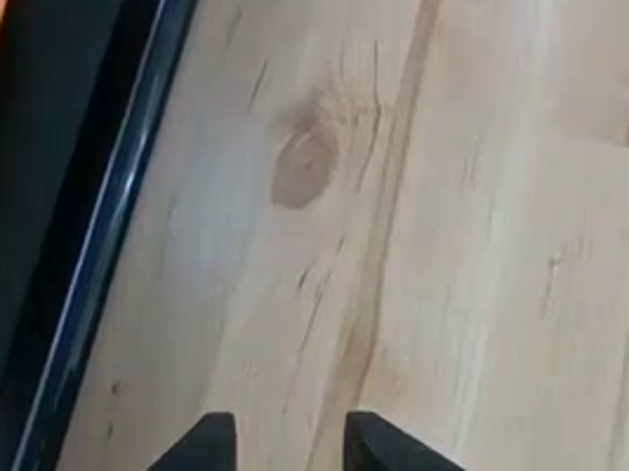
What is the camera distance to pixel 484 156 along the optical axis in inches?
9.74

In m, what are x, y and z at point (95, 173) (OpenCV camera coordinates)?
(-0.062, -0.018, 0.213)

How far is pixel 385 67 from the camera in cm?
24.7

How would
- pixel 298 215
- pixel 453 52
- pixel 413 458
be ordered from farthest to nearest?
1. pixel 453 52
2. pixel 298 215
3. pixel 413 458

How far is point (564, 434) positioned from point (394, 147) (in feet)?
0.326

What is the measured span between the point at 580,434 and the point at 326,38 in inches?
5.60

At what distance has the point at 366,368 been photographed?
22.0 centimetres

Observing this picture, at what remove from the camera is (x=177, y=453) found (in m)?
0.086

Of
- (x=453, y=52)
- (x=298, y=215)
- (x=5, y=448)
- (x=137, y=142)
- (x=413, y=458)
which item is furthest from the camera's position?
(x=453, y=52)

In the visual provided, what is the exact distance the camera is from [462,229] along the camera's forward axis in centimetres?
23.9

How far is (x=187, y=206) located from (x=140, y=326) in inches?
1.48

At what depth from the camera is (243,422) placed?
208 millimetres

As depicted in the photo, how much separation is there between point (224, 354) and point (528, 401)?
0.091m

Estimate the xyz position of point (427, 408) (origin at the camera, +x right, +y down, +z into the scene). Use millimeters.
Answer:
(32, 50, 221)

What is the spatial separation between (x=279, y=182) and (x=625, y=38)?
0.129 metres

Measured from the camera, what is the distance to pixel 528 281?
23.9cm

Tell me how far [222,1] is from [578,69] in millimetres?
117

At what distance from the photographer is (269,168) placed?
0.229 m

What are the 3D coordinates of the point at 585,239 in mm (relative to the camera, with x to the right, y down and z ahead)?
(83, 2, 248)

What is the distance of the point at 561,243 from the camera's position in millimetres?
245

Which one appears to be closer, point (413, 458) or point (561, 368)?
point (413, 458)

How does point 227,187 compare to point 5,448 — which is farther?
point 227,187

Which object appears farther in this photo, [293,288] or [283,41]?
[283,41]
